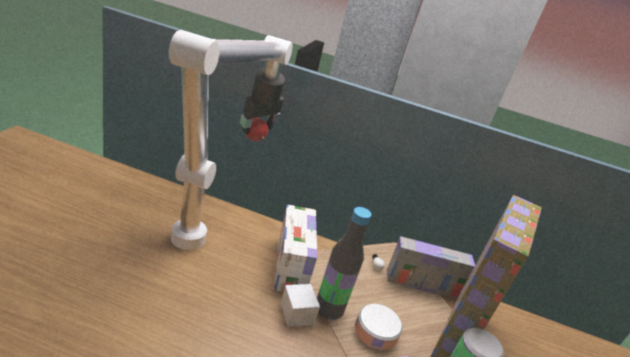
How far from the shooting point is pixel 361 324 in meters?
0.80

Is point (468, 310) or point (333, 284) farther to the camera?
point (333, 284)

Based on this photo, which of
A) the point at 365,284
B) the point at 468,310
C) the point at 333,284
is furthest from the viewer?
the point at 365,284

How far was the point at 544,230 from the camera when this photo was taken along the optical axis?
1.27m

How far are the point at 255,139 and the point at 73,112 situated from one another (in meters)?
1.90

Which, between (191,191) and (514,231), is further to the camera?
(191,191)

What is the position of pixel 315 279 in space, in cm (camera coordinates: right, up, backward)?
(0.1, -21.1, -92.4)

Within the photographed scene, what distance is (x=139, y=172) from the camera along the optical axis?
1118 mm

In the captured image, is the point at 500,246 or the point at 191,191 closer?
the point at 500,246

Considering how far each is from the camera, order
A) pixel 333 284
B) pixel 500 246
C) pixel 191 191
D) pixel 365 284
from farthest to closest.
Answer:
pixel 365 284
pixel 191 191
pixel 333 284
pixel 500 246

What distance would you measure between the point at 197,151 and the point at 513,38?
5.243 feet

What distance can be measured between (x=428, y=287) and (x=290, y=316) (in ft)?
1.12

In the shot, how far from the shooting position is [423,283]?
0.96m

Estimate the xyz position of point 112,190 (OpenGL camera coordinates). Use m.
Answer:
(-0.471, -0.027, -1.030)

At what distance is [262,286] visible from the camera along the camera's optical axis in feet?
2.88

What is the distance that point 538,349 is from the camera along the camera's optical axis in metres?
0.90

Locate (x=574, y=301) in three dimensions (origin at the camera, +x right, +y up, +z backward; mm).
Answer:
(787, -375, -1342)

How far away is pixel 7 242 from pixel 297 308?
1.812 ft

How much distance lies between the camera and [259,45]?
89.8 cm

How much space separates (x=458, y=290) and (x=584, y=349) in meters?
0.28

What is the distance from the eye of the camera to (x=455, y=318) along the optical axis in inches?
29.97

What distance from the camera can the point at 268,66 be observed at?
1066 mm

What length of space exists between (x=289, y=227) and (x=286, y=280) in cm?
10.4
